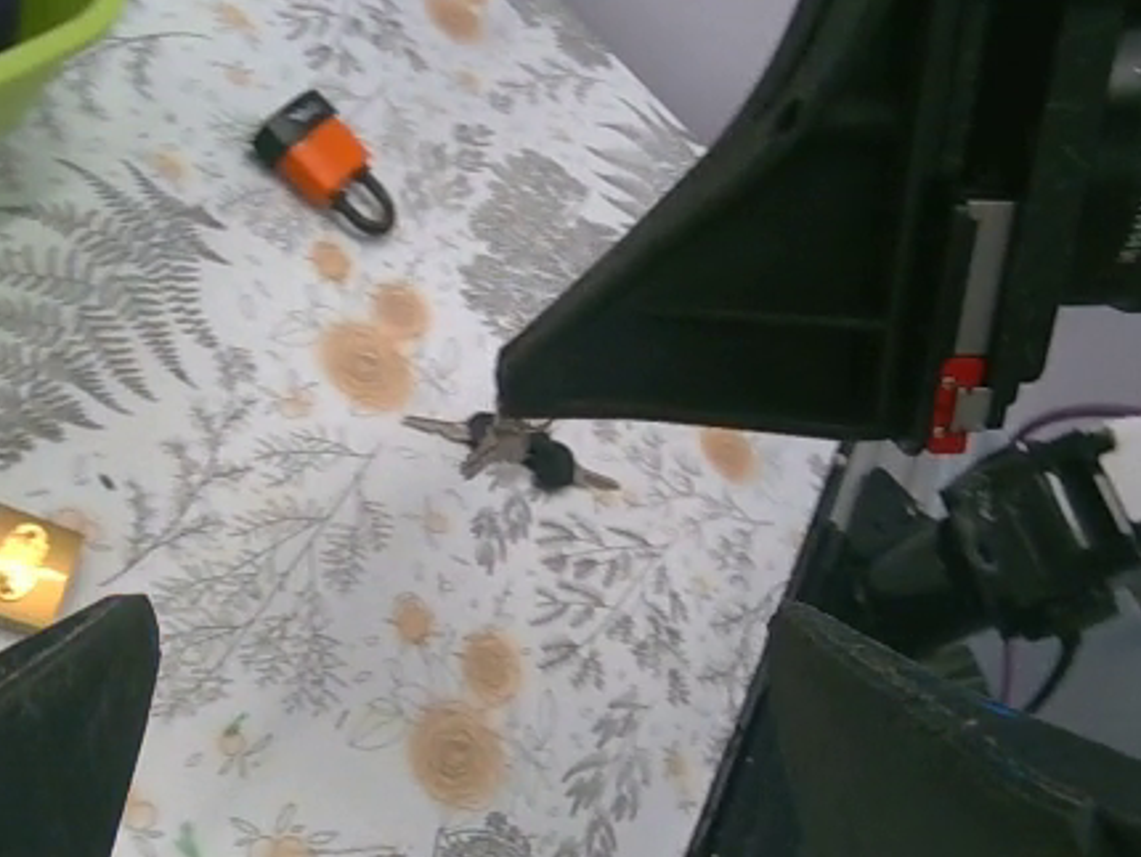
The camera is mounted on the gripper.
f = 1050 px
Of the key located at (x=550, y=460) and the brass padlock located at (x=19, y=566), is the brass padlock located at (x=19, y=566) the one that isn't nearer the camera?
[A] yes [B] no
[B]
In the camera image, which way does the gripper travel when it goes straight from the key located at (x=550, y=460) over to the orange-and-black padlock located at (x=309, y=147): left or right?
[A] left [B] right
[A]
Which side of the key located at (x=550, y=460), right or left as the camera sees it, would you poke so that it slides farther from the brass padlock located at (x=19, y=566)?
[A] right [B] left
[B]
For the orange-and-black padlock located at (x=309, y=147) to come late in a sideways sweep across the picture, which side should the sweep start on, left or right?
[A] left [B] right
[B]
Which of the brass padlock located at (x=19, y=566) or the orange-and-black padlock located at (x=309, y=147) sits with a smaller gap to the image's lower border?
[A] the brass padlock [B] the orange-and-black padlock
[A]
